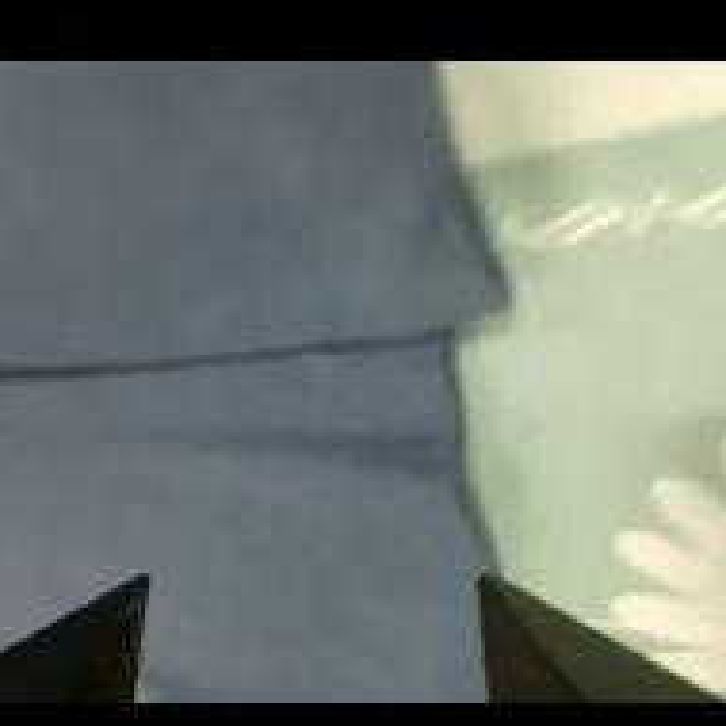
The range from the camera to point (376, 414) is 0.275 meters.
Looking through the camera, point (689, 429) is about 0.237 meters away.
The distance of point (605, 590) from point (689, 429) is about 0.058 meters.
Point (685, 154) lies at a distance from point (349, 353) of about 0.107 meters.
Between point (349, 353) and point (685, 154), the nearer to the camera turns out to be point (685, 154).
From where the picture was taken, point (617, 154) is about 0.219 meters away.
